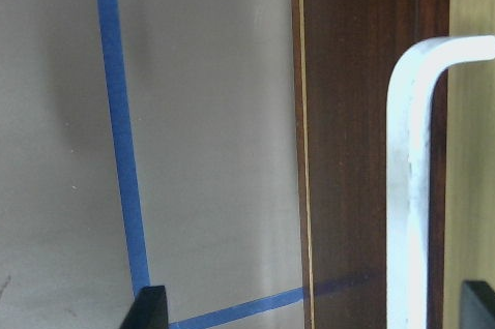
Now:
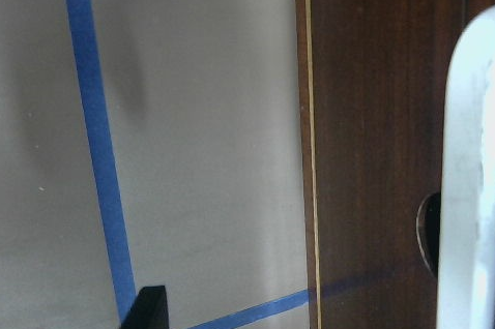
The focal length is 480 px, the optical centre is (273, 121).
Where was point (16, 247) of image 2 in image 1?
[50, 237]
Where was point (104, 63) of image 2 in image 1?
[129, 82]
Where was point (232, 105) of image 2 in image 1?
[237, 120]
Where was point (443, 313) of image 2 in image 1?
[391, 279]
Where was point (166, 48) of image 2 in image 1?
[181, 70]
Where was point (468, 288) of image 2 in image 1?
[407, 255]
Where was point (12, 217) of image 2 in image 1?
[49, 211]
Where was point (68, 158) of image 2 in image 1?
[97, 162]
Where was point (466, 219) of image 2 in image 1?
[404, 202]
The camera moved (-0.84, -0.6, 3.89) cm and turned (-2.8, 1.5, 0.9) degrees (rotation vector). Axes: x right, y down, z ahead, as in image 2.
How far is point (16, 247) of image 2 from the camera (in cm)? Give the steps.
In image 1: (50, 237)
Lens distortion: small
Corrected for the turn = (50, 237) rotated by (2.8, -1.5, -0.9) degrees = (39, 217)
Parallax in y = 217 − 247 = -30 px
Pixels from centre = 217 − 121 = 96 px
Depth = (focal length × move down − pixels from centre × move ahead) / parallax = (480 × (-0.6) − 96 × 3.89) / (-30) = (-288 − 373.44) / (-30) = -661.44 / (-30) = 22.0 cm
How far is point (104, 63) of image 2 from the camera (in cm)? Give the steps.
In image 1: (129, 82)
Lens distortion: small
Corrected for the turn = (129, 82) rotated by (2.8, -1.5, -0.9) degrees = (114, 60)
Parallax in x = 114 − 104 = 10 px
Pixels from centre = 114 − 273 = -159 px
Depth = (focal length × move right − pixels from centre × move ahead) / parallax = (480 × (-0.84) − (-159) × 3.89) / 10 = (-403.2 − (-618.51)) / 10 = 215.31 / 10 = 21.5 cm
